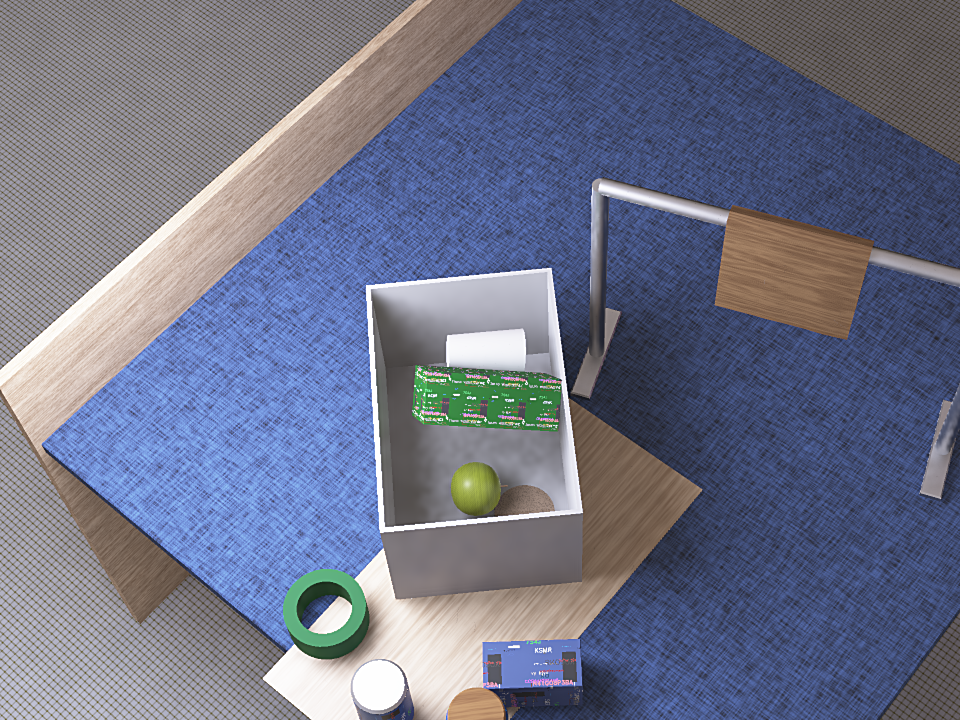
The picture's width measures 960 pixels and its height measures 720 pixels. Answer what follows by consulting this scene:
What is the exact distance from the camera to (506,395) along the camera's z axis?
7.144 ft

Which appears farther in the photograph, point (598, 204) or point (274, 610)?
point (274, 610)

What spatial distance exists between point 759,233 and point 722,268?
0.101 metres

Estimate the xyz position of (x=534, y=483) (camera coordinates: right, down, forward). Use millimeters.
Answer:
(78, 178, 2356)

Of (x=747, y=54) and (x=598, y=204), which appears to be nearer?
(x=598, y=204)

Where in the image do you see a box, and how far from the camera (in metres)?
(486, 398), 2.172 metres

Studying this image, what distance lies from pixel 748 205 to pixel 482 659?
86.1cm

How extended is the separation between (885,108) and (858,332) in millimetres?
1243

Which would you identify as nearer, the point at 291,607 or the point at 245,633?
the point at 291,607

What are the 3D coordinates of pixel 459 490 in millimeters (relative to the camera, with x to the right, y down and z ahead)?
(-29, 182, 2284)

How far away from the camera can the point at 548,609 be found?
88.92 inches

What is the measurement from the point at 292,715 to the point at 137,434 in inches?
28.82

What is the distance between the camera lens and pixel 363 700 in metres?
2.089

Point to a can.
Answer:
[381,691]

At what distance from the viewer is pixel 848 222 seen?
2.570 meters

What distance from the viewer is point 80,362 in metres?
2.396

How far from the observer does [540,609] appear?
2.259m

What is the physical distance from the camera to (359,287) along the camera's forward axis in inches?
100.42

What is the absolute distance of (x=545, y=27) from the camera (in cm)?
280.9
